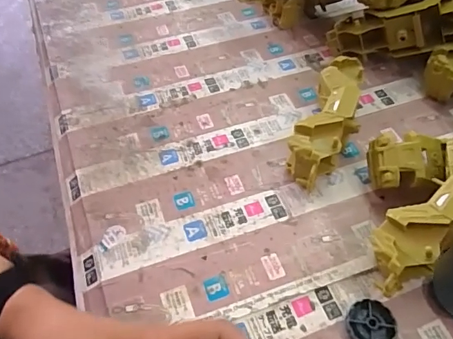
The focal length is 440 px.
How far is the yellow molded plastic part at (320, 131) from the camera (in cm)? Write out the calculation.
Edge pixels: (358, 60), (299, 185)
Physical span ≈ 14.8 cm
Span in pixels = √((358 - 299)² + (185 - 60)²) = 138 px
Depth = focal length × physical span / span in pixels = 440 × 14.8 / 138 = 47.2 cm
